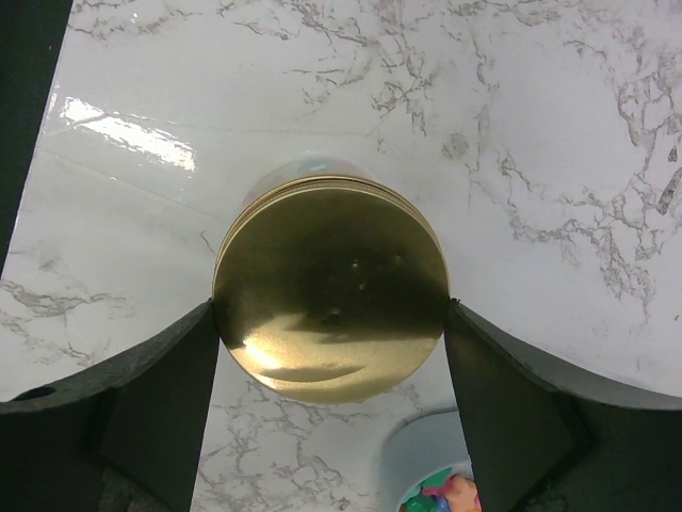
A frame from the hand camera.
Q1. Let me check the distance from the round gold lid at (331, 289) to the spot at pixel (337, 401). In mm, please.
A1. about 46 mm

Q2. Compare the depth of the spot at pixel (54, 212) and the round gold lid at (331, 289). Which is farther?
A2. the spot at pixel (54, 212)

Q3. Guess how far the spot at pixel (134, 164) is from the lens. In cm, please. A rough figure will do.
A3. about 18 cm

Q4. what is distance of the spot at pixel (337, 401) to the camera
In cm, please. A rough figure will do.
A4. about 16 cm

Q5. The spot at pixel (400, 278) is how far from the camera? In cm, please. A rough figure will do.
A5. about 14 cm

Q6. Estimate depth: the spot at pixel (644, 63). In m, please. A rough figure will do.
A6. about 0.20 m

